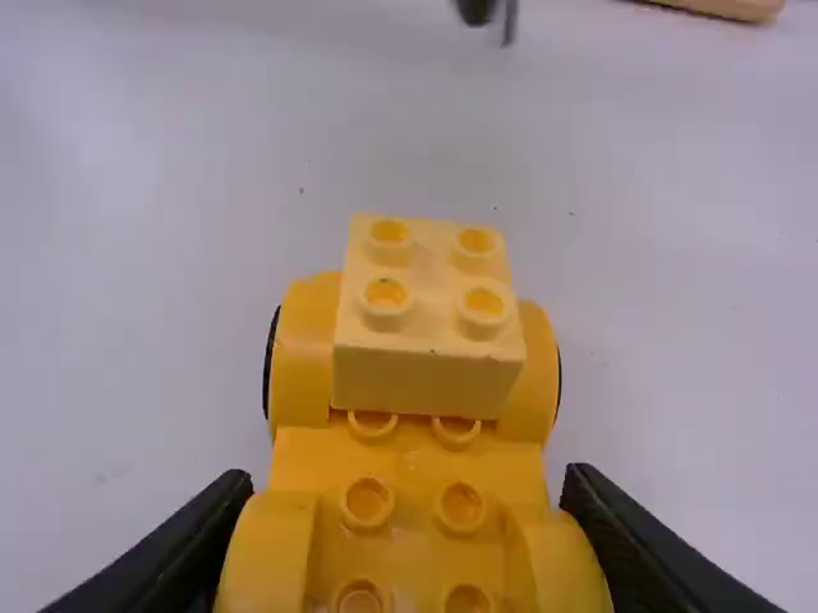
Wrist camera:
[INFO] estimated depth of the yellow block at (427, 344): 84 millimeters
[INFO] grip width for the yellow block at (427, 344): 32 millimeters
